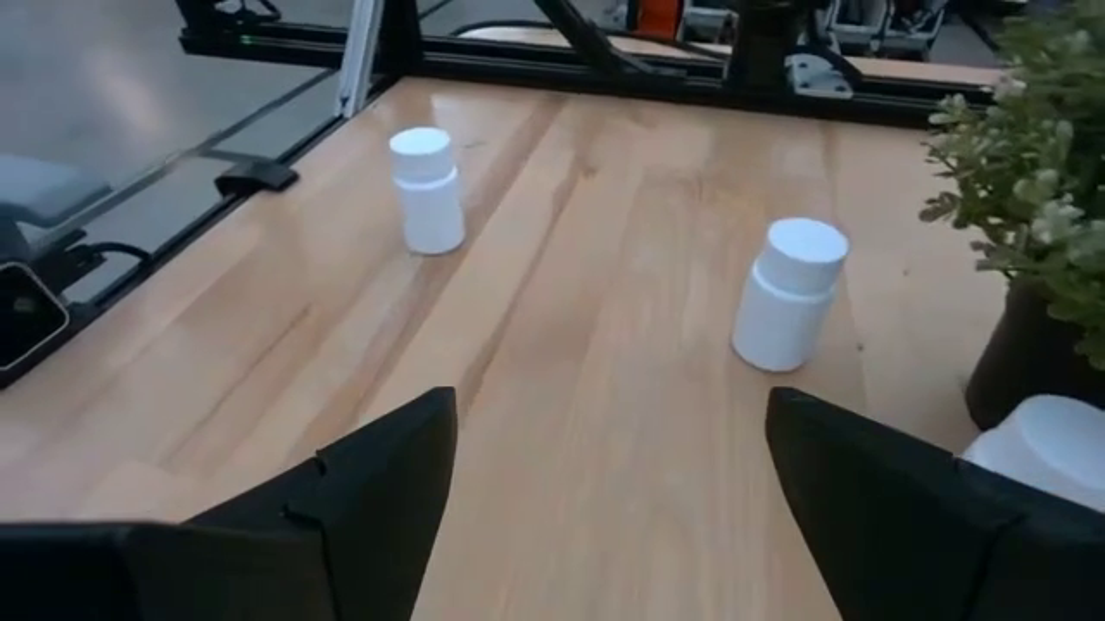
measured depth of the bottle: 25.6 cm
longest side of the bottle: 7.8 cm
gripper opening for the bottle: 3.8 cm
